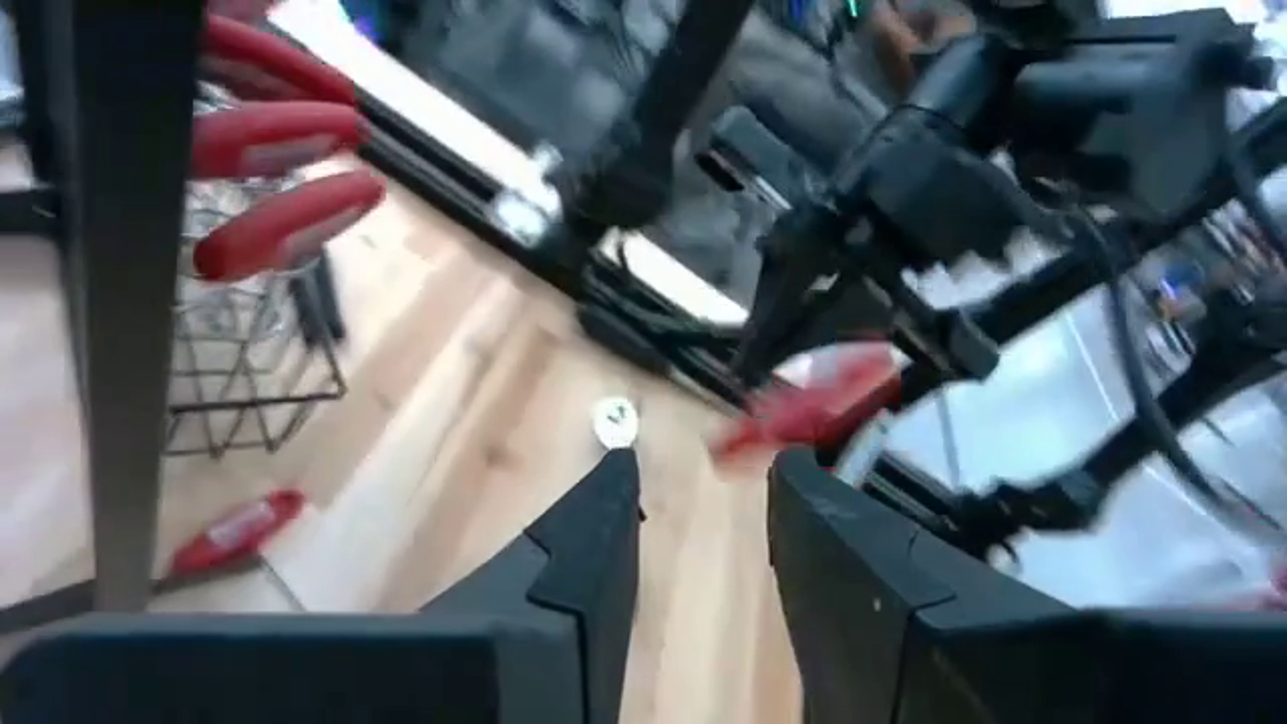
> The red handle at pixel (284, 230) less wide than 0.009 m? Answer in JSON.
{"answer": false}
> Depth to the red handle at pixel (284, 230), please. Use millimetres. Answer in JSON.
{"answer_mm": 193}
